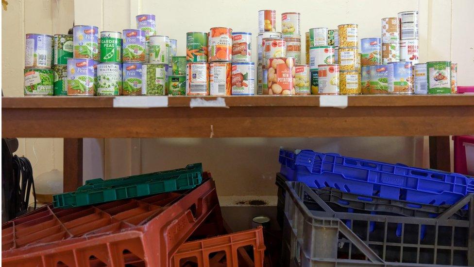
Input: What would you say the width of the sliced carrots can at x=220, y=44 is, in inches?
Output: approx. 2.8 inches
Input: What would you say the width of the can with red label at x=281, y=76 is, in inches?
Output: approx. 3.3 inches
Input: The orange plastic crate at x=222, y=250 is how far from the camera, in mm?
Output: approx. 1999 millimetres
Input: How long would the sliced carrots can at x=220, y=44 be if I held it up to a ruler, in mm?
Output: approx. 107 millimetres
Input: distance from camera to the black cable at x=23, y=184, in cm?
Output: approx. 232.3 centimetres
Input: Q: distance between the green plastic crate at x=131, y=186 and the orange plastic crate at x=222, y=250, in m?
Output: approx. 0.360 metres
